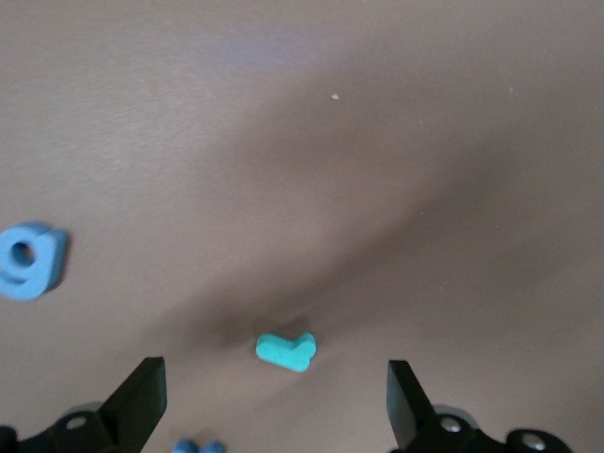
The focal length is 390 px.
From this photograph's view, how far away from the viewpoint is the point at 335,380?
189 mm

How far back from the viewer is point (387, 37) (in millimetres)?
153

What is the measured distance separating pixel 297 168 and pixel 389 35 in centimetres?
6.4

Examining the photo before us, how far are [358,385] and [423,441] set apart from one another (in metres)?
0.095

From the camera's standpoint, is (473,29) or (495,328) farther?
(495,328)

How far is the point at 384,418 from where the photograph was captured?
195mm

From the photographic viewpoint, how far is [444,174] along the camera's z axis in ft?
0.546

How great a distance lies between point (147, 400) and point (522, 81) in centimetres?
19.0

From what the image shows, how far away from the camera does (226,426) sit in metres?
0.193

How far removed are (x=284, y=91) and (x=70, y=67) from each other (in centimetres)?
8.4

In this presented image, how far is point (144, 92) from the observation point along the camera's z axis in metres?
0.155

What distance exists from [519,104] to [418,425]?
13.3 cm

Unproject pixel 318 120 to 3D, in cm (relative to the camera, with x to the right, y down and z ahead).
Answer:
(0.7, -4.4, 15.9)

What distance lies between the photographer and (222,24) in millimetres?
150

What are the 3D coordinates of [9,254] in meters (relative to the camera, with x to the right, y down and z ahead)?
(-0.122, 0.012, 0.161)

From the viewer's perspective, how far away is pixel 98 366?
0.183m

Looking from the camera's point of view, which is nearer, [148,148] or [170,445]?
[148,148]

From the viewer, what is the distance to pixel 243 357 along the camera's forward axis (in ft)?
0.604

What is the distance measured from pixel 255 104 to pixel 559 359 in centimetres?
19.1

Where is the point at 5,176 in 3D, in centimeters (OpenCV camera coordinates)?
(-12.3, -2.1, 16.1)
